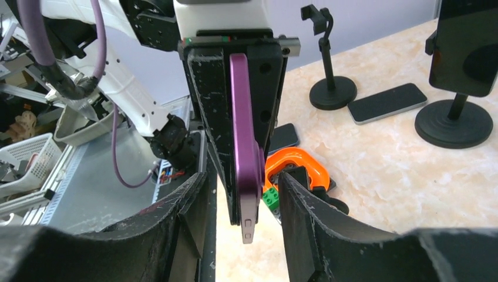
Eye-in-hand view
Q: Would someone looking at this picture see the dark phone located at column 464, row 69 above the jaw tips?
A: yes
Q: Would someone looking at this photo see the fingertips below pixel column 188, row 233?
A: no
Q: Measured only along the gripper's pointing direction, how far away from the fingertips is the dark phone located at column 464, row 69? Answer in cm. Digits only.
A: 19.8
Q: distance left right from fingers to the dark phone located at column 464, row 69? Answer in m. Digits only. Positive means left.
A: -0.279
